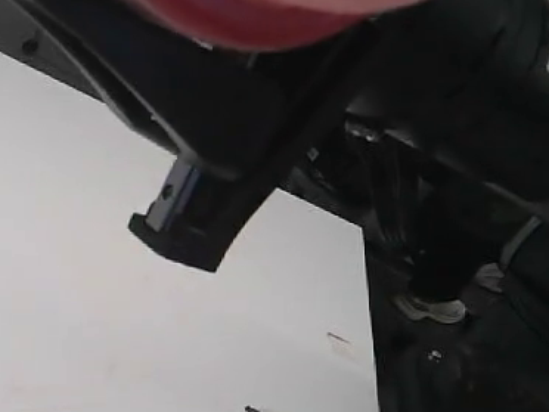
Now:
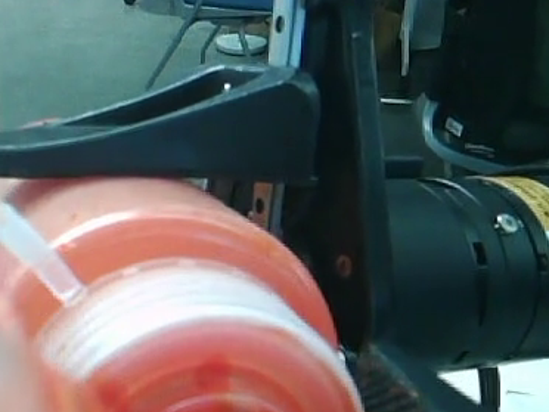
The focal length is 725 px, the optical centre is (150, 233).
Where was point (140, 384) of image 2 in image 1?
moved
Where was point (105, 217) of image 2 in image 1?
out of view
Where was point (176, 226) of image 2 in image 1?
out of view
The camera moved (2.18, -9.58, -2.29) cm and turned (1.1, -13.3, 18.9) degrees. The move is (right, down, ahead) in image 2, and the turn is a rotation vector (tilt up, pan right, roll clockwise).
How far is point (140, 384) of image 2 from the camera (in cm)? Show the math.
In image 1: it moved, so can't triangulate
Depth ~ 9.2 cm
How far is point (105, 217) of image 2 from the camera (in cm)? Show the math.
In image 1: out of view, so can't triangulate
Depth ~ 11.8 cm
